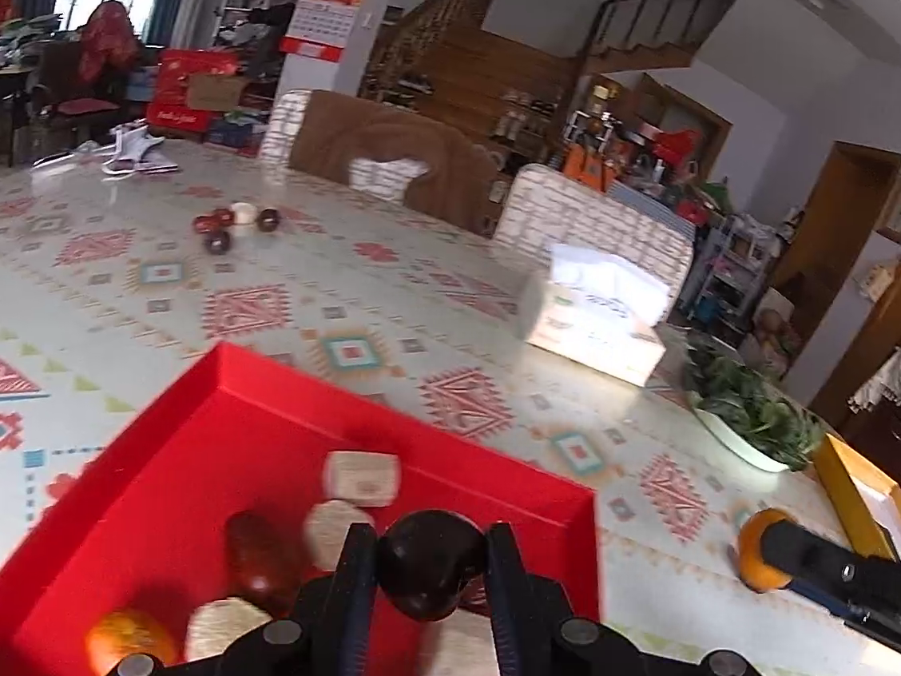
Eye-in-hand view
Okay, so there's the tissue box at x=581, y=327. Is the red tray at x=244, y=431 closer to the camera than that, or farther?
closer
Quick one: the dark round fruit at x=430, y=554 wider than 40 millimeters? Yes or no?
no
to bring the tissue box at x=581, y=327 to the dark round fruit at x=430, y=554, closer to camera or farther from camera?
closer
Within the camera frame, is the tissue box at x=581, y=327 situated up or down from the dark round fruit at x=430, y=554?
up
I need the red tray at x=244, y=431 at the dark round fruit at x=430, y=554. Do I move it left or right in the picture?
right
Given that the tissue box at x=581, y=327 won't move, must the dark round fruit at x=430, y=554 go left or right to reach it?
right
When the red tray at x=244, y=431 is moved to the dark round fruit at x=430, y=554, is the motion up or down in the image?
down
